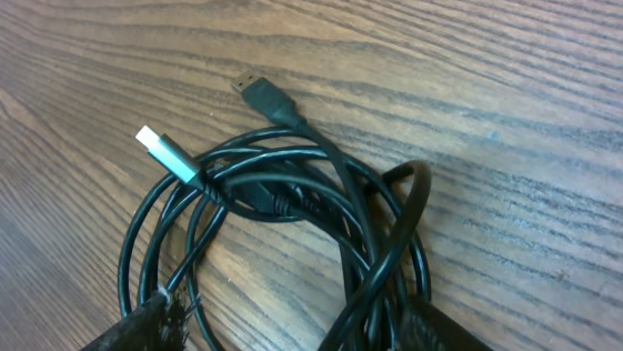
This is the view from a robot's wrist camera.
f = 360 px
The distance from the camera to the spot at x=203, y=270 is 7 in.
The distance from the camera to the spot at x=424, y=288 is 6 in.
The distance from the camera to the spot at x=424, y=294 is 6 in.
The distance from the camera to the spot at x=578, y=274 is 5 in.
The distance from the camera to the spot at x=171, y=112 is 8 in.
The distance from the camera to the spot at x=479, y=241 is 6 in.
